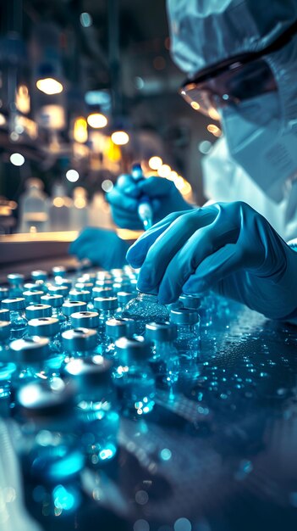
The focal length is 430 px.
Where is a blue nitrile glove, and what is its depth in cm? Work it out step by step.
Location: (133, 194)
Edge pixels: (109, 203), (182, 196)
Span in the image = √((182 - 109)² + (203 - 196)²) = 73 px
Real span ≈ 10.5 cm
Distance from the camera = focal length × real span / span in the image = 430 × 10.5 / 73 = 61.8 cm
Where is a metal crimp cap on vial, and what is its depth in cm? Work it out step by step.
Location: (46, 397)
Edge pixels: (18, 400), (74, 394)
Span in the image = √((74 - 18)² + (400 - 394)²) = 56 px
Real span ≈ 2.1 cm
Distance from the camera = focal length × real span / span in the image = 430 × 2.1 / 56 = 16.1 cm
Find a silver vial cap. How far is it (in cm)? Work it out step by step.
Location: (30, 349)
Edge pixels: (10, 351), (48, 347)
Span in the image = √((48 - 10)² + (351 - 347)²) = 38 px
Real span ≈ 1.8 cm
Distance from the camera = focal length × real span / span in the image = 430 × 1.8 / 38 = 20.4 cm
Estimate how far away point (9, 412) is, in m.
0.199
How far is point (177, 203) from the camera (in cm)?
62.9
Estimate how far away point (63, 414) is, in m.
0.154
